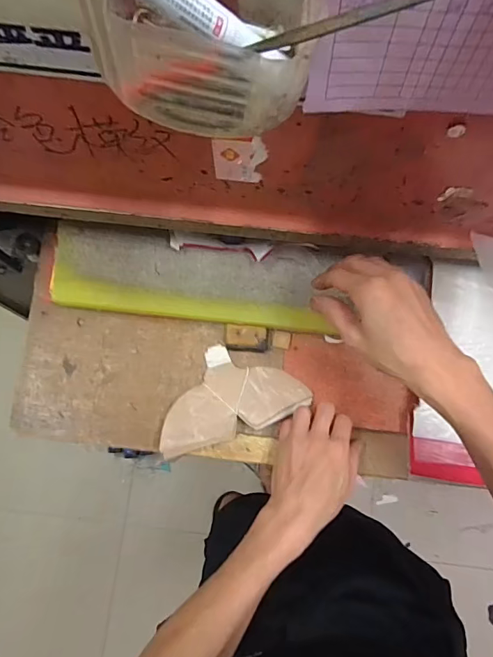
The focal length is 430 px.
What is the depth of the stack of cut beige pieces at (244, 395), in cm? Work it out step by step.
Edge pixels: (157, 449), (312, 398)
Physical size ≈ 19.4 cm
Size in pixels = √((312 − 157)² + (449 − 398)²) = 163 px
Distance from the camera = focal length × physical size ÷ size in pixels = 430 × 19.4 ÷ 163 = 51.2 cm
